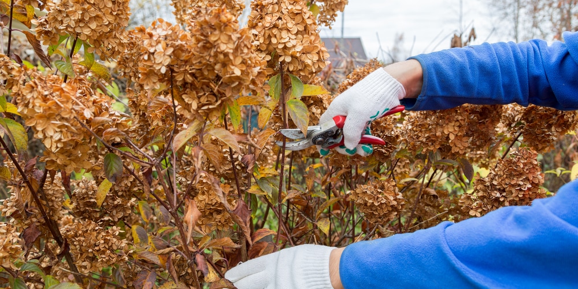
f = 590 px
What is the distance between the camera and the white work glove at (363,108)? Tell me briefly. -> Maybe 90.3 cm.
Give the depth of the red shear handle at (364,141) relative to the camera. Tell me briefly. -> 95.0 cm.
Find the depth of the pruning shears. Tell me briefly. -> It's 93.8 cm away.
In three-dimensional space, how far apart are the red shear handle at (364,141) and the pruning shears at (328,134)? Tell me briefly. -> Best guess: 6.2 cm.
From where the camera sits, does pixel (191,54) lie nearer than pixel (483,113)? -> Yep.
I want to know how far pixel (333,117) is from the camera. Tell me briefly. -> About 93.0 cm from the camera.
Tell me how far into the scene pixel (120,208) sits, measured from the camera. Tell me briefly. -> 97.0 cm.
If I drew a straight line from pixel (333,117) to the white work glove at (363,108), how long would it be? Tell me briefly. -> My estimate is 5.3 cm.
